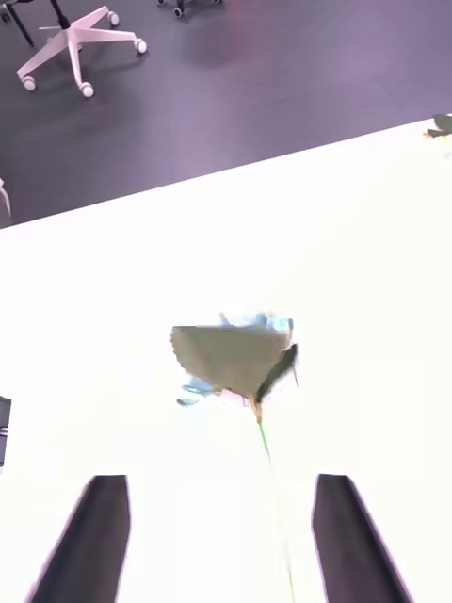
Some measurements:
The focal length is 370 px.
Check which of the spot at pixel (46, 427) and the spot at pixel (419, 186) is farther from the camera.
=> spot at pixel (419, 186)
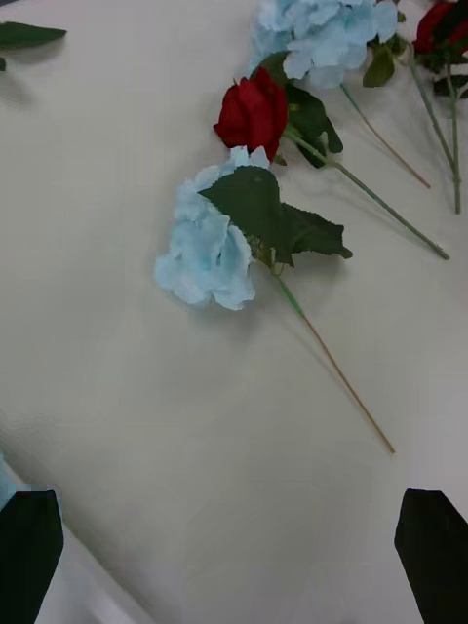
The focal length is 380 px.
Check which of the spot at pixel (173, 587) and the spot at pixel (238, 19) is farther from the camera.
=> spot at pixel (238, 19)
